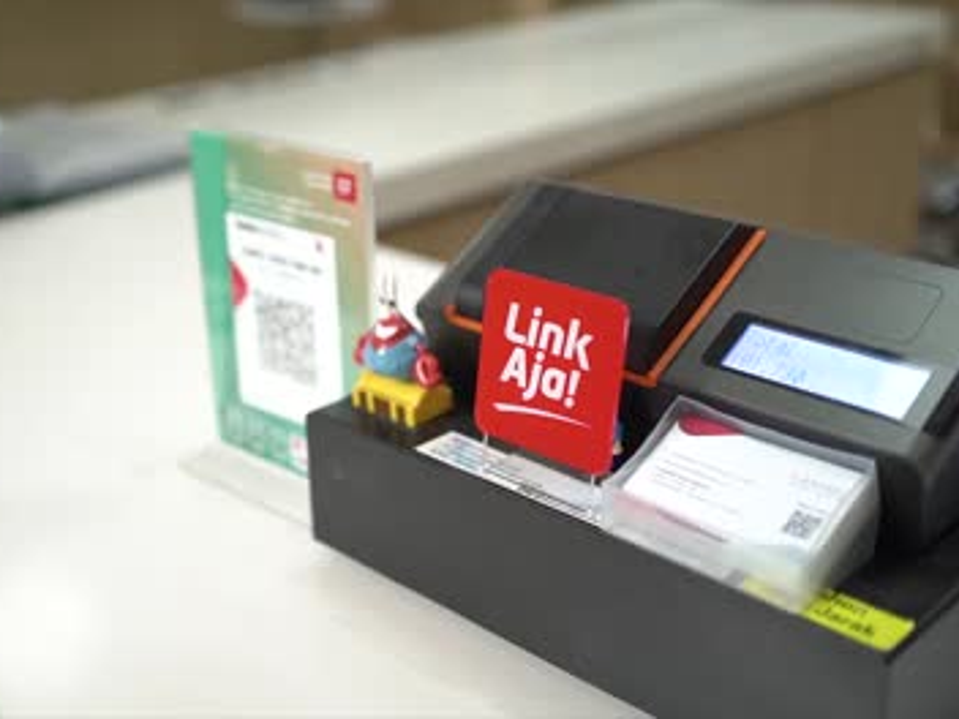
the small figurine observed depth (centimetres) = 89.5
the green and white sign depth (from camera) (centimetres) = 97.2
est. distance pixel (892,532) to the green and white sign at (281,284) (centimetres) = 33.5
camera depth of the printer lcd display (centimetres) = 79.6
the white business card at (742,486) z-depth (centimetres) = 77.9
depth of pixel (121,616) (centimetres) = 88.8
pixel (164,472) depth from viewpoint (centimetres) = 101.5
